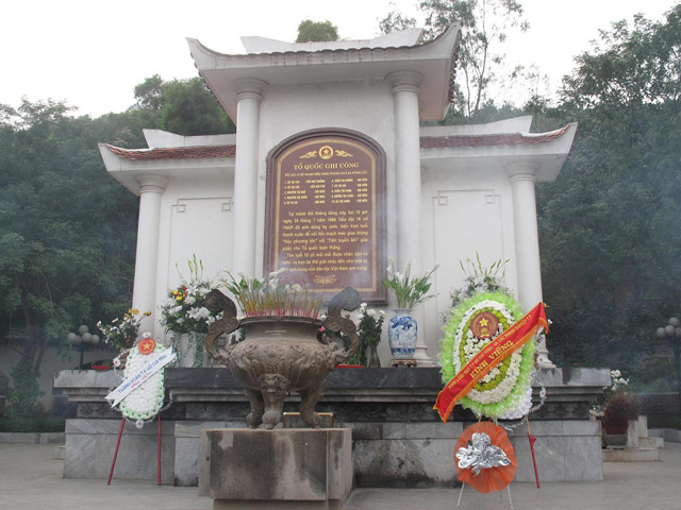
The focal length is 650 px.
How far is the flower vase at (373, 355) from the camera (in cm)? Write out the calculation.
Edge pixels: (374, 346), (374, 367)
True size ~ 26.7 cm
Size in pixels = 367 - 346 = 21 px
Distance = focal length * true size / size in pixels = 650 * 26.7 / 21 = 826.4 cm
